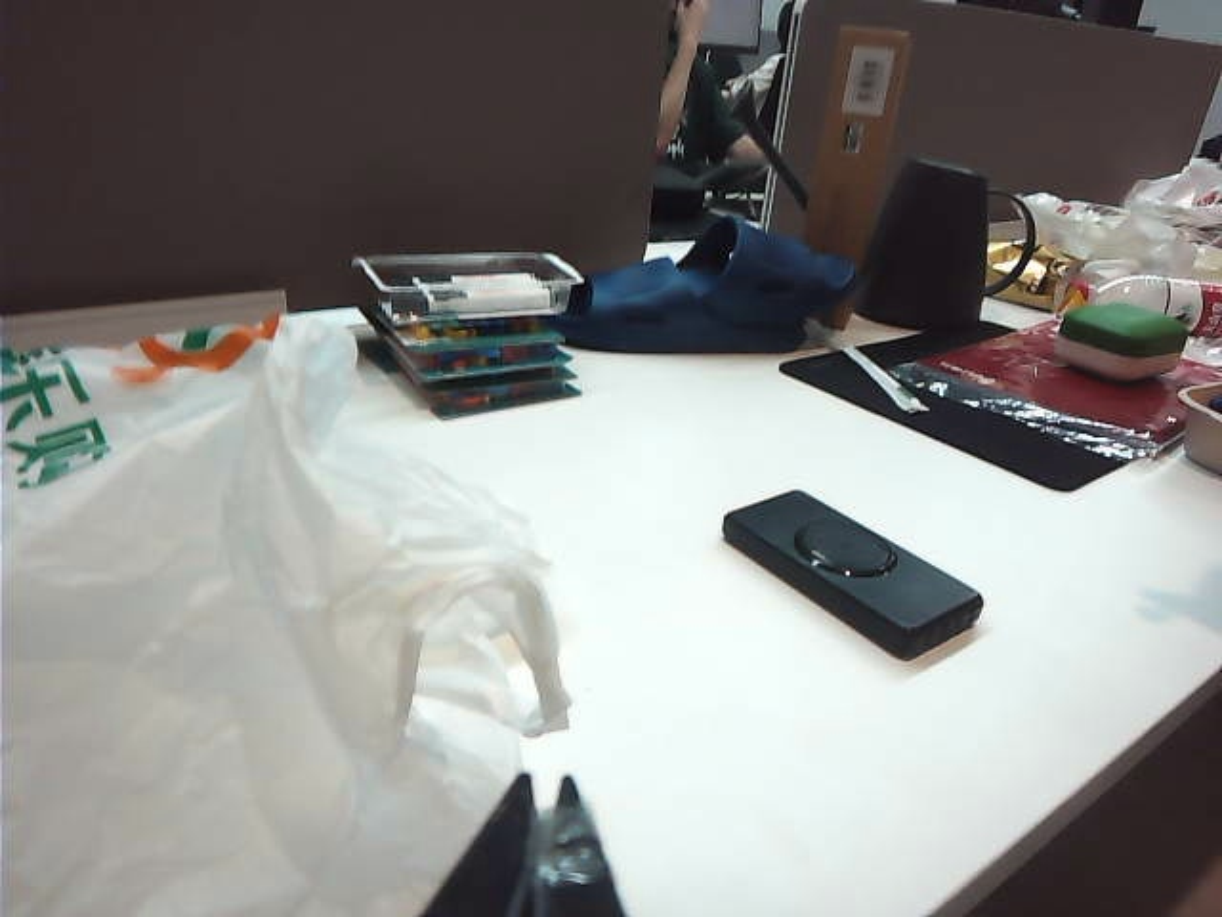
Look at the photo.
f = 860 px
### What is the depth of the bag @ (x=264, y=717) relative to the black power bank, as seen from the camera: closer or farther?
closer

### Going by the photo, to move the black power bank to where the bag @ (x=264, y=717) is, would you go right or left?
left

